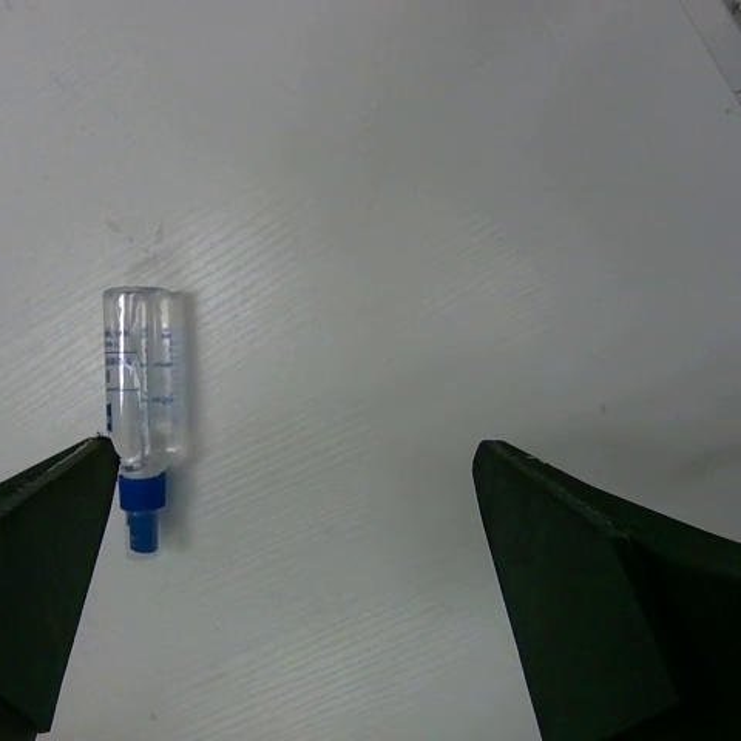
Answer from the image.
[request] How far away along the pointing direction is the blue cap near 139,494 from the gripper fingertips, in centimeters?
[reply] 6.1
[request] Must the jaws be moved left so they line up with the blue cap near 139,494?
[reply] yep
